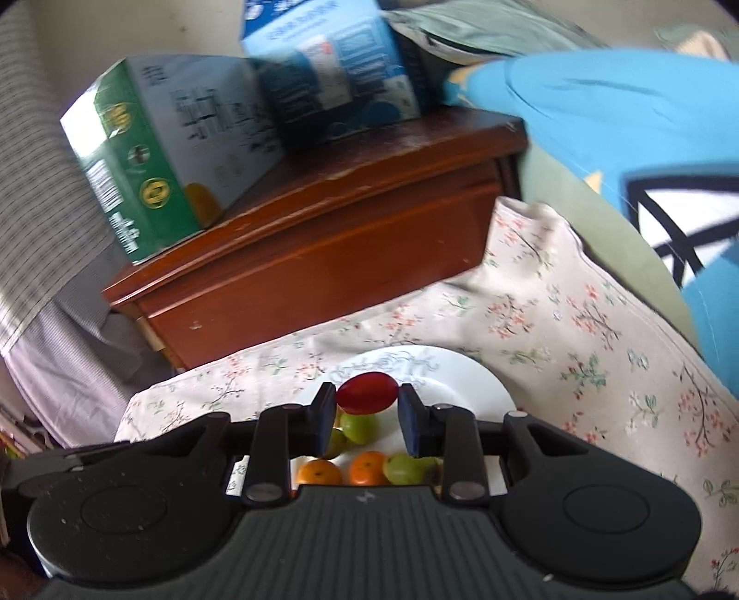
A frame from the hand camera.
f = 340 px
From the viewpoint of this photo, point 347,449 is 0.26 m away.
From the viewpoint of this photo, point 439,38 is 0.29 m away.
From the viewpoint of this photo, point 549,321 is 0.28 m away.
